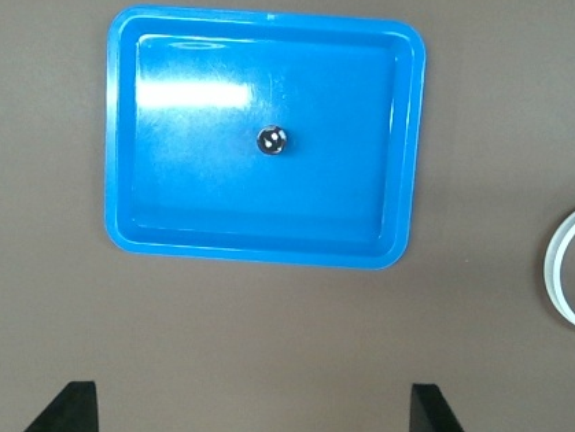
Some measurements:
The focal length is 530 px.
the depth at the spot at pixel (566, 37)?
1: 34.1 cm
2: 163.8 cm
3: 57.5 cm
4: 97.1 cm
3
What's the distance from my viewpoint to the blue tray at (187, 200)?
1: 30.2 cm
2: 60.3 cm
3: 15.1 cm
2
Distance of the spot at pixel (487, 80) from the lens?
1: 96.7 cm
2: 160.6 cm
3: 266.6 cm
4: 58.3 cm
4
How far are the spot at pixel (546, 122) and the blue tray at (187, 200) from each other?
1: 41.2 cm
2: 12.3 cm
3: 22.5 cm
1
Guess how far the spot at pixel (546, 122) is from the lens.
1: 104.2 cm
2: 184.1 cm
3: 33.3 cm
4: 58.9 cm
4
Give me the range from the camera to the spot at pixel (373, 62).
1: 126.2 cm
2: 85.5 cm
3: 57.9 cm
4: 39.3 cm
3
